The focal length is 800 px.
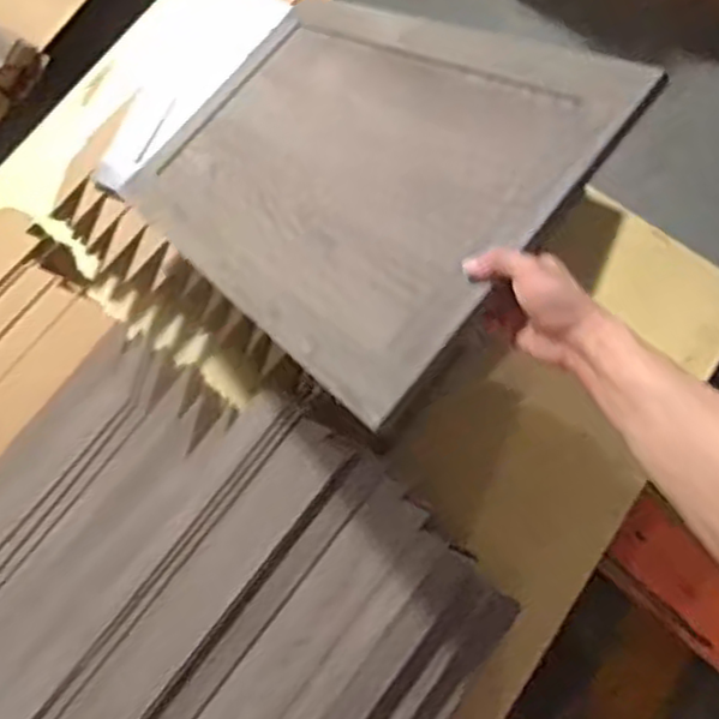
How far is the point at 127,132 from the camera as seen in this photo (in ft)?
4.083

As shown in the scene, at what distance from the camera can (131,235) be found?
126.3 centimetres

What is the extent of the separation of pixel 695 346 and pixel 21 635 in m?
1.078

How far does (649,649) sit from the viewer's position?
1251 mm

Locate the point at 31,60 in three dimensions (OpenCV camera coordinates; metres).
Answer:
(-0.569, -0.524, 1.409)

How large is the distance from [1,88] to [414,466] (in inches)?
36.90

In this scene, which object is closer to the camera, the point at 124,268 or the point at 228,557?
the point at 228,557

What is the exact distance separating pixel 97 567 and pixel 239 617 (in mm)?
214

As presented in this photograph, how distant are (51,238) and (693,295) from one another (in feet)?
3.420

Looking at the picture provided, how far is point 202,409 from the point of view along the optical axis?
1.173m

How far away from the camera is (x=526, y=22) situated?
4.970 feet

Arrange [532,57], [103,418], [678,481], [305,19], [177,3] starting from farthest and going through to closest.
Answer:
[177,3] > [103,418] > [305,19] > [532,57] > [678,481]

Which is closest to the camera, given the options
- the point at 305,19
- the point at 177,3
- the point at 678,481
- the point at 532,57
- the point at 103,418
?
the point at 678,481

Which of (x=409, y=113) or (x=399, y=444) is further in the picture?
(x=399, y=444)

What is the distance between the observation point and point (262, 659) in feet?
3.573

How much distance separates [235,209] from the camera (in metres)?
0.928

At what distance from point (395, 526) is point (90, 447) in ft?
1.453

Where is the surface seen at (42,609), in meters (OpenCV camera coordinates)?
(-0.403, 0.314, 1.151)

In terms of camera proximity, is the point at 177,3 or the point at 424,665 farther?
the point at 177,3

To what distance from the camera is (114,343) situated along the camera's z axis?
3.936 ft

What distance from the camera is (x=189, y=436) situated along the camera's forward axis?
117.4 centimetres

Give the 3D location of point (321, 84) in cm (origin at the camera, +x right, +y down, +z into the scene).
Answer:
(-4.8, -34.2, 97.2)

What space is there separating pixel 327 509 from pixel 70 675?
37.3cm
